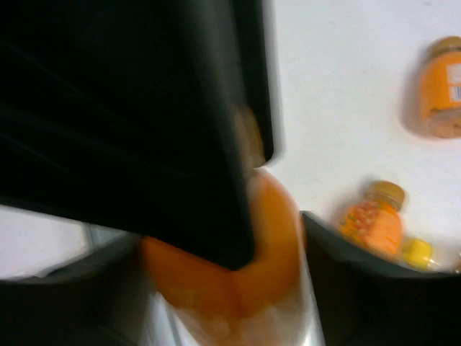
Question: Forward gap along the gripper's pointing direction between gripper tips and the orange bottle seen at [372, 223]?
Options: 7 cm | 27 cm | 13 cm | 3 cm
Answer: 7 cm

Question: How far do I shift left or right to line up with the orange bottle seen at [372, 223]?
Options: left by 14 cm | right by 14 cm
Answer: right by 14 cm

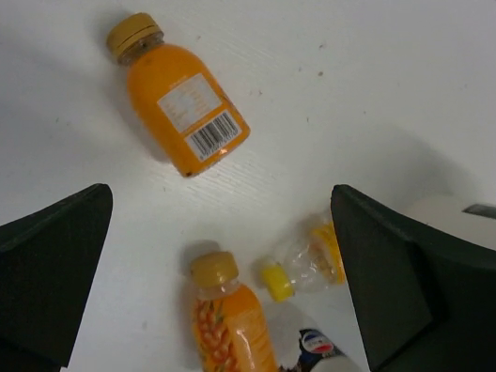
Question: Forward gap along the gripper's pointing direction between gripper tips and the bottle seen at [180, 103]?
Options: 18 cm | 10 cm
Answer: 10 cm

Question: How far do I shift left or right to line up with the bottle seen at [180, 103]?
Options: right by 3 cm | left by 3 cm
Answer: left by 3 cm

